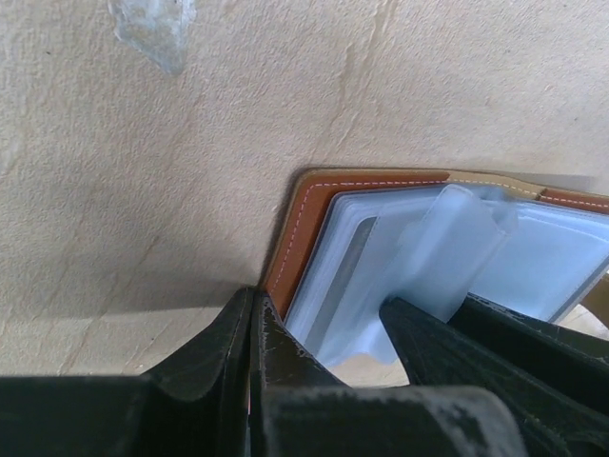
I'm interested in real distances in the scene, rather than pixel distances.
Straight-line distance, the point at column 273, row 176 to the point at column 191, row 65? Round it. The distance of the point at column 273, row 176 from the point at column 191, row 65 is about 4 centimeters.
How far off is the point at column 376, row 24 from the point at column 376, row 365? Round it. Going straight from the point at column 376, row 365 to the point at column 376, row 24 covers 18 centimeters.
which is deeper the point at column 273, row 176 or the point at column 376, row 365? Checking the point at column 273, row 176 against the point at column 376, row 365, the farther from the camera turns out to be the point at column 376, row 365.
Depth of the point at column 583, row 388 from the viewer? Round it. Judging by eye, the point at column 583, row 388 is 13 centimeters from the camera.
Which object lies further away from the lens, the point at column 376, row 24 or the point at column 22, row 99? Out of the point at column 376, row 24 and the point at column 22, row 99, the one further from the camera is the point at column 376, row 24.
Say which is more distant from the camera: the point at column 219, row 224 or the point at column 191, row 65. In this photo, of the point at column 219, row 224 and the point at column 191, row 65, the more distant one is the point at column 219, row 224.
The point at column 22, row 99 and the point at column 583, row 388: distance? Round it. distance from the point at column 22, row 99 to the point at column 583, row 388 is roughly 17 centimeters
